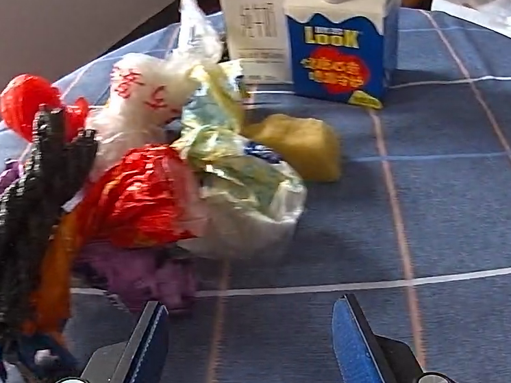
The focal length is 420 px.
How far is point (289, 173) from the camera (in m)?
0.20
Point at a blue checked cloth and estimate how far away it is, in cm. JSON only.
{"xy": [507, 227], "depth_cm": 19.8}
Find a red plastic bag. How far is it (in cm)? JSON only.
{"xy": [146, 202], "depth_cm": 16.6}
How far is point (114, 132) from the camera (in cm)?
23.9
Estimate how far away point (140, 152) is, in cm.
18.0
